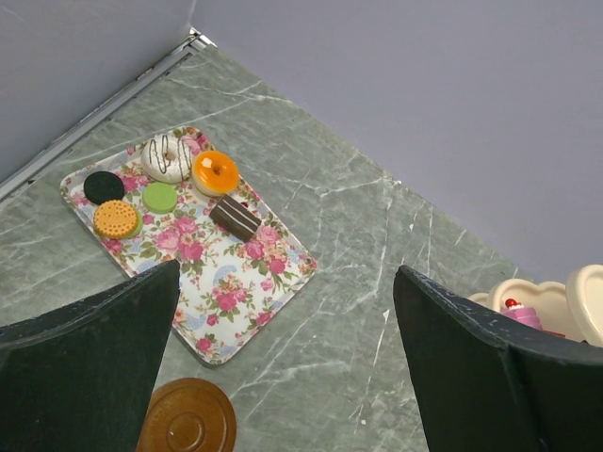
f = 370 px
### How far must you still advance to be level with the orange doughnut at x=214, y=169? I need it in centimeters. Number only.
31.6

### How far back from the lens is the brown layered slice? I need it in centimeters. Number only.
50.3

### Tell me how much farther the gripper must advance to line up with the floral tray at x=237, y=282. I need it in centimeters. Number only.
17.5

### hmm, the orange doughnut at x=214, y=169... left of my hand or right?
left

